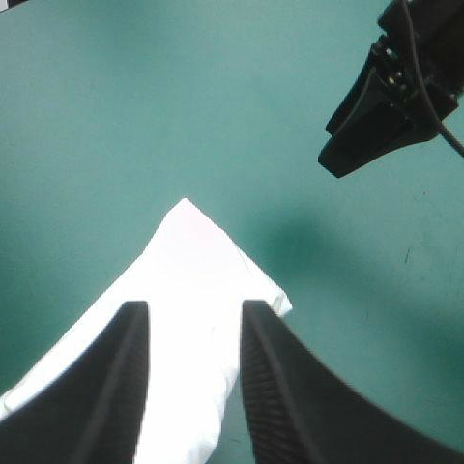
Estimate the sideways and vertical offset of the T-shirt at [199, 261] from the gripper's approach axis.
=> 6 mm to the right, then 139 mm down
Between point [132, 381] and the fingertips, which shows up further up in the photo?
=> The fingertips
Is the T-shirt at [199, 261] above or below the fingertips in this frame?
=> Above
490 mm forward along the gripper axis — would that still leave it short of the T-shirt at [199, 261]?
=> No
